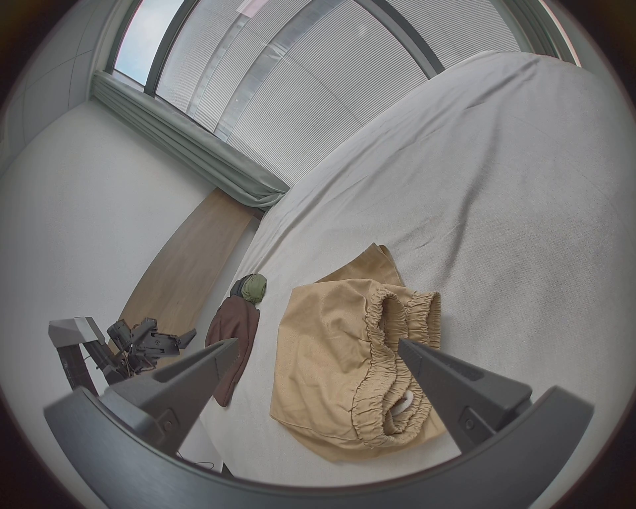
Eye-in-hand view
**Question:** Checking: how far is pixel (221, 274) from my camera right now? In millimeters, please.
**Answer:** 1036 mm.

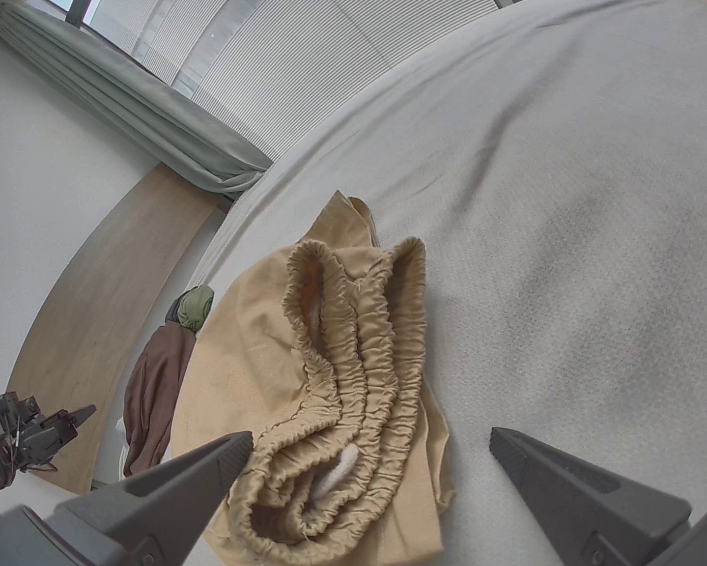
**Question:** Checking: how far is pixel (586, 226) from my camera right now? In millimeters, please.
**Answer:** 83 mm.

